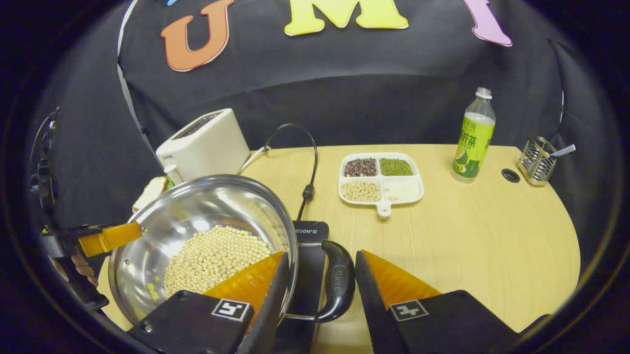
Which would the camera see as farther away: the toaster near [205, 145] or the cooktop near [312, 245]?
the toaster

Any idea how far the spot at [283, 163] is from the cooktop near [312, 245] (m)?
0.321 m

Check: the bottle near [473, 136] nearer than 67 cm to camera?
yes

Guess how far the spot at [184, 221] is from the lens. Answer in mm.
235 mm

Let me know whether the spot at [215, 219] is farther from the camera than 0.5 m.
no

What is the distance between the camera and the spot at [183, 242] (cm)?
22.8 cm

